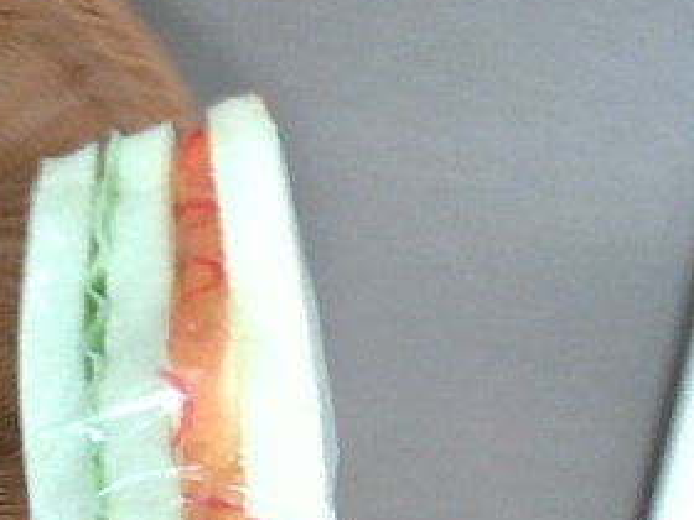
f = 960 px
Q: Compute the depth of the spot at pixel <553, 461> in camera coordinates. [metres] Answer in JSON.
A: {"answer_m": 0.484}
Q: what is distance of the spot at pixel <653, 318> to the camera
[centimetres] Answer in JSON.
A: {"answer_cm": 47.6}
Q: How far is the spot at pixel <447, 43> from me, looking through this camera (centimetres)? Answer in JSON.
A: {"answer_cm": 45.1}
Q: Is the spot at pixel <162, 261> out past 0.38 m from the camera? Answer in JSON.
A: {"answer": false}
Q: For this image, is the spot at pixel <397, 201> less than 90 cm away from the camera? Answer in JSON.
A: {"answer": true}
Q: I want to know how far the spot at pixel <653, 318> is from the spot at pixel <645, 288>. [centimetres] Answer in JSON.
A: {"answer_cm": 1.6}
